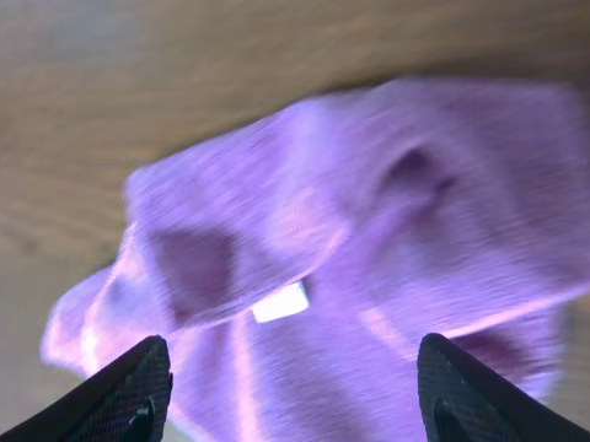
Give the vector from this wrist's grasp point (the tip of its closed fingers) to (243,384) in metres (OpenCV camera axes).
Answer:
(-0.025, 0.052, 0.114)

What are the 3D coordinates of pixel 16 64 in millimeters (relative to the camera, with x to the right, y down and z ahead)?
(-203, -115, 285)

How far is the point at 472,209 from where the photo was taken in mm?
157

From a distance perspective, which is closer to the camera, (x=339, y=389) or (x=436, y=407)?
(x=436, y=407)

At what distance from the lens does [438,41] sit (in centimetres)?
16.6

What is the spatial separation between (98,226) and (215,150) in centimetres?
10.8

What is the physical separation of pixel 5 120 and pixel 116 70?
11.8cm

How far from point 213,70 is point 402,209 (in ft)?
0.414

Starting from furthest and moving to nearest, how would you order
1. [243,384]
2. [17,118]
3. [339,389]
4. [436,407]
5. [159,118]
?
[17,118], [159,118], [243,384], [339,389], [436,407]

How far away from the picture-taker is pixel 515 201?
0.502 feet

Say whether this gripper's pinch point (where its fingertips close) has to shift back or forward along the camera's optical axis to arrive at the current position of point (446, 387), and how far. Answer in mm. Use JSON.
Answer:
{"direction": "back", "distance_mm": 21}

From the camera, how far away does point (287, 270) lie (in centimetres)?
18.2

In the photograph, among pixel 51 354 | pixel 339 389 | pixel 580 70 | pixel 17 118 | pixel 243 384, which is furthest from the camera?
pixel 17 118

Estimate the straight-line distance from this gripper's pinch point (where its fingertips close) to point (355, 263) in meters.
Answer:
0.089

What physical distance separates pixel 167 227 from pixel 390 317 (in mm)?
115

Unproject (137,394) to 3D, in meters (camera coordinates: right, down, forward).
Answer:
(-0.031, 0.035, 0.079)

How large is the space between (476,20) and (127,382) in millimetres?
175

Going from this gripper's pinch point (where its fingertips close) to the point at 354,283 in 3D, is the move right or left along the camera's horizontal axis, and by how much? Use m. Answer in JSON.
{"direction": "right", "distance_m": 0.028}

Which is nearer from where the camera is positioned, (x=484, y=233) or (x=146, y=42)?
(x=484, y=233)

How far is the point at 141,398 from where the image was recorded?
0.081 metres

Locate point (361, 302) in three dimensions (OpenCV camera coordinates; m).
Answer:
(0.030, 0.037, 0.179)

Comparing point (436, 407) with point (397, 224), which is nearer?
point (436, 407)

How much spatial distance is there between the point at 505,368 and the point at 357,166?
0.100 m

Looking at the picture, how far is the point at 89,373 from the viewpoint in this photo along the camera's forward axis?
0.812 ft

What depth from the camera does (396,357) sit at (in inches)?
6.96

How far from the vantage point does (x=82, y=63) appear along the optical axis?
0.256 m

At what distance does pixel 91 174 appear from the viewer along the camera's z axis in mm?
254
